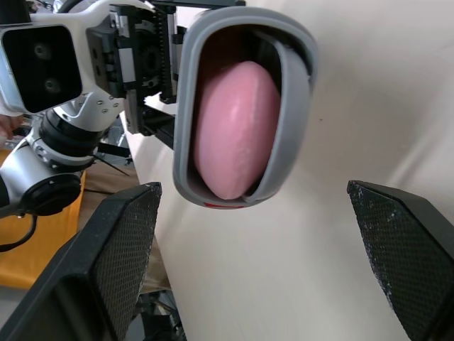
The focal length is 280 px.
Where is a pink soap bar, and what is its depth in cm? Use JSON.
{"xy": [240, 103], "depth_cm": 7.2}
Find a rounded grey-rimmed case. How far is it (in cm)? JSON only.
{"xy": [295, 46], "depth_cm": 7.7}
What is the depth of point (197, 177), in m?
0.092
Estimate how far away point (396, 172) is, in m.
0.119
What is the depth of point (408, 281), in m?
0.068
